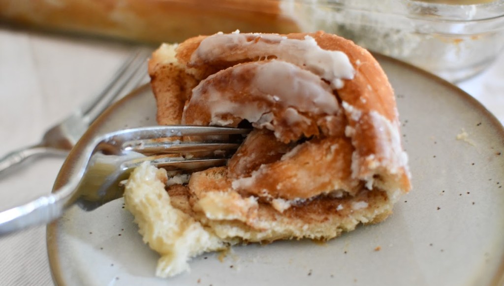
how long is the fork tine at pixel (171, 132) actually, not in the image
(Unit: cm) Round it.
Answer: Estimated 5 centimeters.
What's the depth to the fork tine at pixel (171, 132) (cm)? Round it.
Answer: Somewhere near 24 centimeters.
